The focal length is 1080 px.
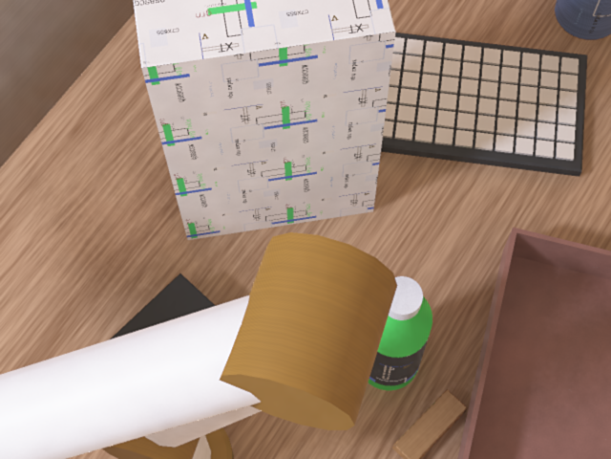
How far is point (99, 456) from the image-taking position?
919mm

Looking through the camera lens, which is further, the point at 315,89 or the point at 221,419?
the point at 315,89

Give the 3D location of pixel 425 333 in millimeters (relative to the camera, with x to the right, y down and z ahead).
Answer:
(93, 80, 836)

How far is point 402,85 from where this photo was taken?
1.045m

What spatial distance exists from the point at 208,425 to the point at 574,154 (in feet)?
1.765

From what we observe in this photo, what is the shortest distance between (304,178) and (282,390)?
48.3 cm

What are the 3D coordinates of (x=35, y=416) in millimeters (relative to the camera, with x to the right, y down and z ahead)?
(-123, 85, 494)

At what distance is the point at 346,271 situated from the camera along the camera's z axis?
463mm

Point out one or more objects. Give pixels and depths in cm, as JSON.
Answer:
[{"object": "box", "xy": [267, 106], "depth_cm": 80.2}]

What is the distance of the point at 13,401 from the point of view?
499 millimetres

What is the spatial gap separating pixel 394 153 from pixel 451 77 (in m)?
0.094

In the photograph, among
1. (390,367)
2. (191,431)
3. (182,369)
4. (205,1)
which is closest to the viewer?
(182,369)

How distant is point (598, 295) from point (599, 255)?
49mm

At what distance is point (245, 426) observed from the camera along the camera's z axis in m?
0.929

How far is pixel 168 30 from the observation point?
2.425ft

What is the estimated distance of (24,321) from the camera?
0.968m

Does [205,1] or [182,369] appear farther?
[205,1]

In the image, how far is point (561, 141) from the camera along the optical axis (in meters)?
1.022
